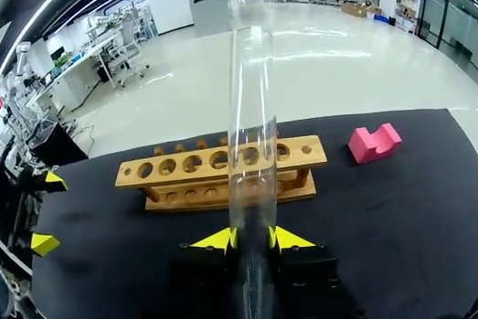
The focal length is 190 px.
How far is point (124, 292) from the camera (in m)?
0.17
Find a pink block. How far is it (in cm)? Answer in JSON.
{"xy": [368, 146], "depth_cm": 24.4}
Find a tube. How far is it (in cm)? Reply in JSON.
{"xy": [253, 122], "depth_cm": 9.4}
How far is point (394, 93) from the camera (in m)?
1.71
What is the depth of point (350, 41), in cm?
258.0
